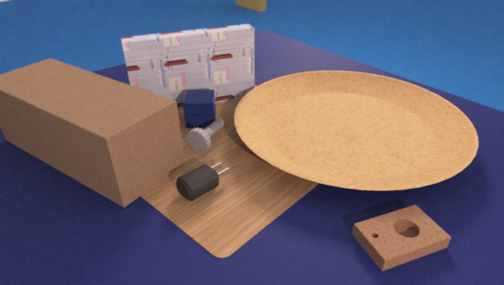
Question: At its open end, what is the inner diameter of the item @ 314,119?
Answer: 0.27 m.

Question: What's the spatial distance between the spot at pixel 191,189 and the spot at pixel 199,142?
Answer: 0.08 m.

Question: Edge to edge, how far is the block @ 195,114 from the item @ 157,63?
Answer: 0.02 m.

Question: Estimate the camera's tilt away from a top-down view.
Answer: 57 degrees.

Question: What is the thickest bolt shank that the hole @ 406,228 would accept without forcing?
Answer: 0.02 m.

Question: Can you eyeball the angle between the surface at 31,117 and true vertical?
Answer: 0 degrees.

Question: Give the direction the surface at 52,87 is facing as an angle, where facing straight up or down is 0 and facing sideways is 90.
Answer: 0 degrees.

